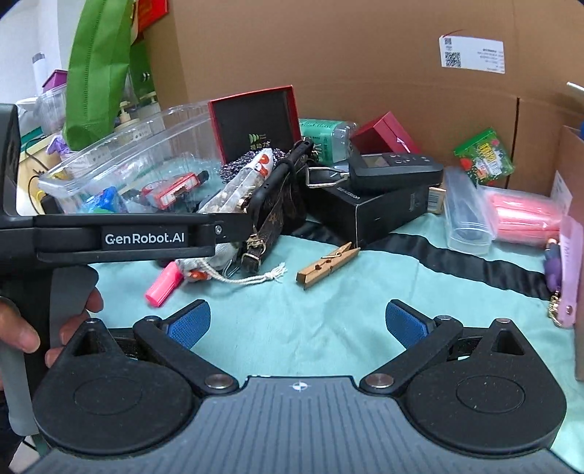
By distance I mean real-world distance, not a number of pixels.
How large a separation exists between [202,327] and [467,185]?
0.956ft

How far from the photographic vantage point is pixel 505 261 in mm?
198

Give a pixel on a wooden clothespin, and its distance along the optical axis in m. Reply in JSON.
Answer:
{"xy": [328, 264], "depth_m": 0.216}

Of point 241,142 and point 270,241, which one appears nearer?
point 270,241

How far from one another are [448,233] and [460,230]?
0.055 ft

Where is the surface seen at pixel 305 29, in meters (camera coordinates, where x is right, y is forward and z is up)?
(0.009, 0.293, 0.280)

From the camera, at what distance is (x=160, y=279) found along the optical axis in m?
0.217

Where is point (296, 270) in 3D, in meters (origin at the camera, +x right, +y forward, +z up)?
(-0.002, 0.229, -0.026)

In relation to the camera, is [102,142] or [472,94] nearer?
[472,94]

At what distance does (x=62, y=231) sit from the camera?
0.076m

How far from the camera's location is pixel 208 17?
1.093ft

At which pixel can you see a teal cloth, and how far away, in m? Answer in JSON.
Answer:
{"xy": [328, 310], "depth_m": 0.190}

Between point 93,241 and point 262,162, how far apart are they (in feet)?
0.608

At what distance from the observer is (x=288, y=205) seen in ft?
0.858

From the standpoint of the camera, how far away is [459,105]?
0.261 meters

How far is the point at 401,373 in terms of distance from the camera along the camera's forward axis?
6.1 centimetres

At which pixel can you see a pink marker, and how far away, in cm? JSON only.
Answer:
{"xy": [164, 284], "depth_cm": 21.4}

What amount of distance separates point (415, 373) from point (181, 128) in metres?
0.290

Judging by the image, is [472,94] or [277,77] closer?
[472,94]

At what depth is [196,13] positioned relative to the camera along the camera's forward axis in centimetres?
33.5
